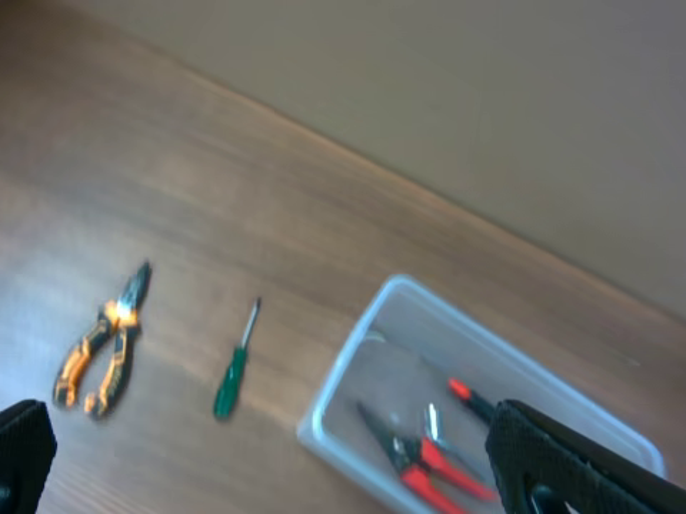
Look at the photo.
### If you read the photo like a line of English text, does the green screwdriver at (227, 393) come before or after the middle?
before

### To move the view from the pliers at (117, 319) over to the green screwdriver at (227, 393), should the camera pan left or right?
right

